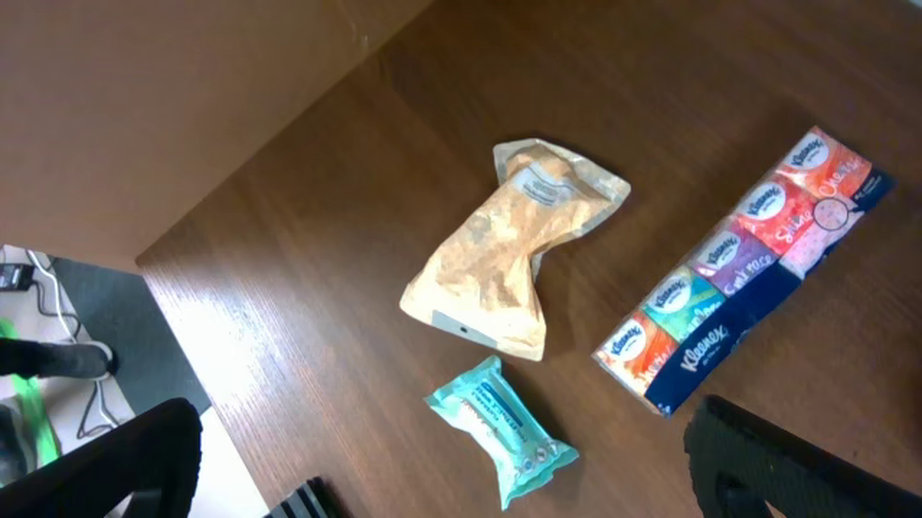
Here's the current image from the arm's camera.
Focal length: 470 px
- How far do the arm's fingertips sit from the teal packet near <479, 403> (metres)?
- I estimate 0.33 metres.
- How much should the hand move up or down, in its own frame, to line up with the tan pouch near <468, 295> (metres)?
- Shift 0.15 metres down.
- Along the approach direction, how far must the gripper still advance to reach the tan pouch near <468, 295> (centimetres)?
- 31 centimetres in the pointing direction.
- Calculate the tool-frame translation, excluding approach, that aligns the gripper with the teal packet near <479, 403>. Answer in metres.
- You'd move 0.02 metres right and 0.22 metres down.
